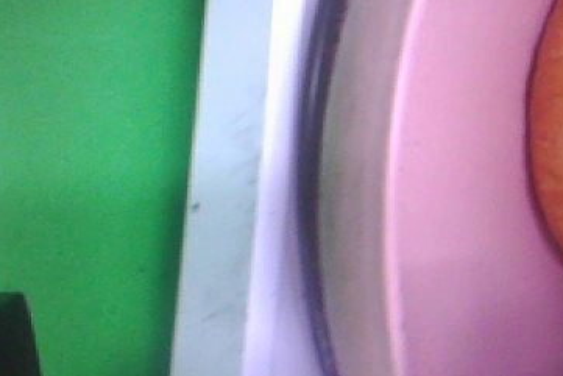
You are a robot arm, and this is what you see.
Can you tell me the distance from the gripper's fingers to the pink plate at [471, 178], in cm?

Around 8.6 cm.

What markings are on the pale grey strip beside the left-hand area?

A small dark speck and faint smudges

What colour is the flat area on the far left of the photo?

The flat area on the far left is green.

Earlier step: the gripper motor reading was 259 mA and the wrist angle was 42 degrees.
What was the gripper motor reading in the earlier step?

The gripper motor reading was 259 mA.

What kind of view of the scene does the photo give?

A blurry close-up

